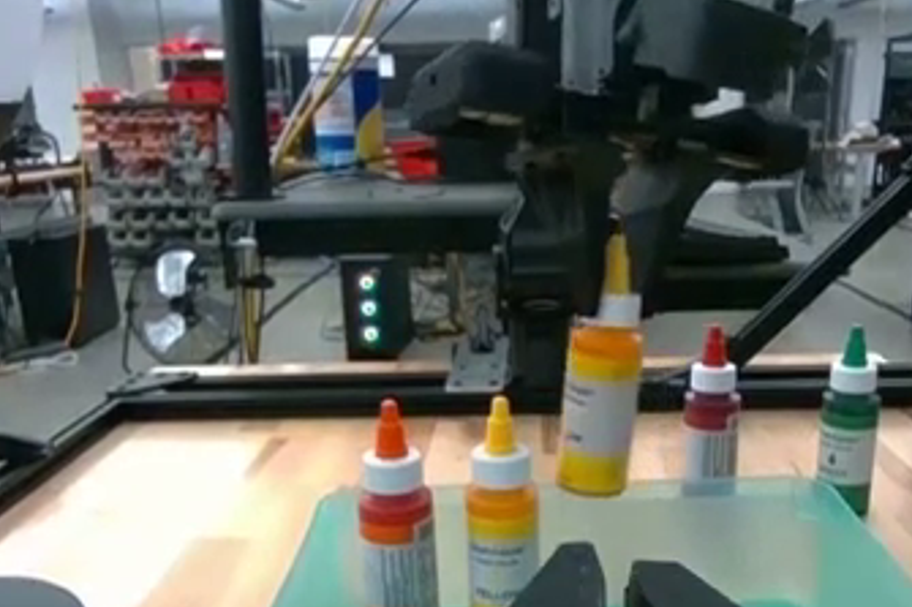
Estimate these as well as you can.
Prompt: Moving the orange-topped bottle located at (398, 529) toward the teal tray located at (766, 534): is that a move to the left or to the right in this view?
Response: Right

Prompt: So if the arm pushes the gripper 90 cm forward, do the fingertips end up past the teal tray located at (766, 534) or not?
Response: Yes

